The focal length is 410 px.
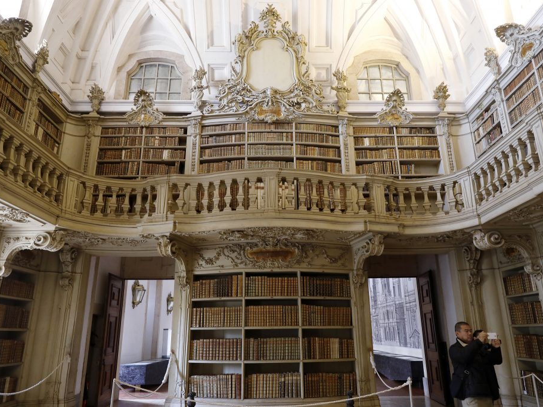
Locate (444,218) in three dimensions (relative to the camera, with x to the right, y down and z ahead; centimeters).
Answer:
(239, 21, 559)

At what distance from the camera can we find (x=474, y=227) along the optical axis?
17.6 ft

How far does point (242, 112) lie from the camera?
7.09 m

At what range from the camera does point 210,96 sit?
7.68 m

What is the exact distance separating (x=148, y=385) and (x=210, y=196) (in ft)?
20.1

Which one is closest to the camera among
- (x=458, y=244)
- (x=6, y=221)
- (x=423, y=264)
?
(x=6, y=221)

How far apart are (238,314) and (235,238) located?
43.4 inches

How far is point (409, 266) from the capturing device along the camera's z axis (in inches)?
306

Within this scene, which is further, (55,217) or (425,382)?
(425,382)

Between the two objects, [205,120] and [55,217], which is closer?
[55,217]

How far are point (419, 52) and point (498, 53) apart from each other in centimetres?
173

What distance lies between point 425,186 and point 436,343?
2.90 meters

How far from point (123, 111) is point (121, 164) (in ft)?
3.43

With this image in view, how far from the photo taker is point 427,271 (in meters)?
7.26

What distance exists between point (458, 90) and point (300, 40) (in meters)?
3.08

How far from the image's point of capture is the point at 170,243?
5602 millimetres

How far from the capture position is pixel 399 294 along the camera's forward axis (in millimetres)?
10298

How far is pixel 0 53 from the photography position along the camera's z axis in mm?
5672

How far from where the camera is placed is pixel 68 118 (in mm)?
7224

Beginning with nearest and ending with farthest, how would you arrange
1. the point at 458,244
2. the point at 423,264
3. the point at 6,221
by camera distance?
1. the point at 6,221
2. the point at 458,244
3. the point at 423,264

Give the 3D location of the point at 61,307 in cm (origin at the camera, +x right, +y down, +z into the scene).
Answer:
(-317, 157, 629)

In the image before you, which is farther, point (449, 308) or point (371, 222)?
point (449, 308)

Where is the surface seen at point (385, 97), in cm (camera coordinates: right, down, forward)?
(224, -209, 802)
